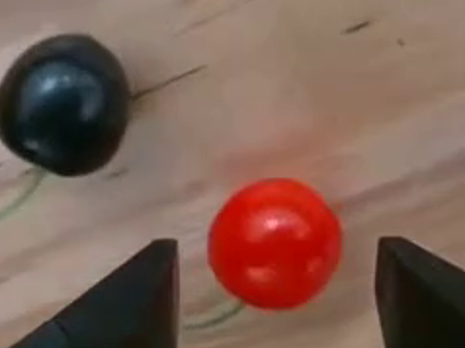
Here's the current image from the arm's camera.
[request] To get to the dark ball located at (x=63, y=96) in this view, which way must the red ball located at (x=276, y=233) slide, left or right?
[reply] left
[request] Would you say the dark ball located at (x=63, y=96) is narrower than 60 millimeters?
[reply] Yes.
[request] Considering only width, is the red ball located at (x=276, y=233) too wide to pass between fingers opened to 40 millimeters?
[reply] No.
[request] For moving the red ball located at (x=276, y=233) to the dark ball located at (x=63, y=96), state the direction in the image: up or down.
[reply] up
